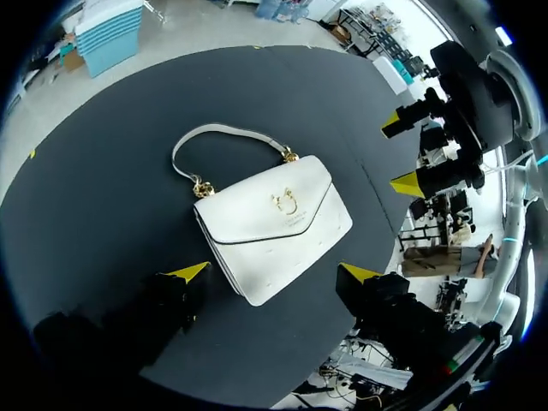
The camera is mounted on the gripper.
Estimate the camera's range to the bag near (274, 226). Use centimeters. 21.4 cm
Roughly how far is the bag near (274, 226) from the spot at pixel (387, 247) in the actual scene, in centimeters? 40.0 cm
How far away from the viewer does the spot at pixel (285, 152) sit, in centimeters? 31.1 cm
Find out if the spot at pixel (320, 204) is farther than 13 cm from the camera Yes
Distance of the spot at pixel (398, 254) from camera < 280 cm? Yes
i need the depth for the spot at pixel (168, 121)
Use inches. 9.0 in
